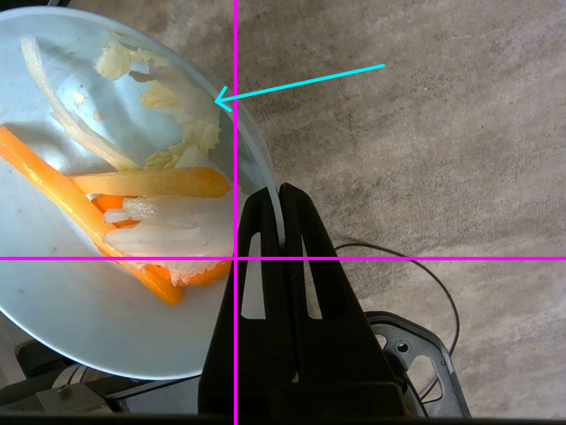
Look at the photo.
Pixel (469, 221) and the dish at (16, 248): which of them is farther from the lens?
pixel (469, 221)
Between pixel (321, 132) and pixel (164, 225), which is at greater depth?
pixel (321, 132)
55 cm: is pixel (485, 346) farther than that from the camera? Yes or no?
Yes.
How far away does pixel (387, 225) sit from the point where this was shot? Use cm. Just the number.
80.1
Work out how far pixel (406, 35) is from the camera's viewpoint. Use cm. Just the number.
64.4
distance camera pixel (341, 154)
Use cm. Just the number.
72.4
